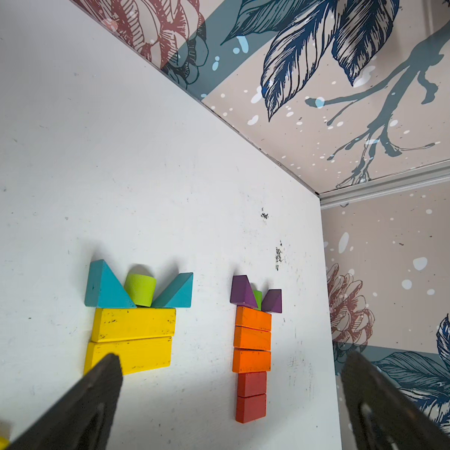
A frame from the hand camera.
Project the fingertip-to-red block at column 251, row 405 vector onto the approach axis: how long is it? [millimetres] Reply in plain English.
163mm ahead.

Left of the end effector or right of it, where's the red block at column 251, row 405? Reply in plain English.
Right, as far as I can tell.

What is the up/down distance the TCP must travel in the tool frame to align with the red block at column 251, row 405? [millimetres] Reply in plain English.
Moving 324mm down aligns it.

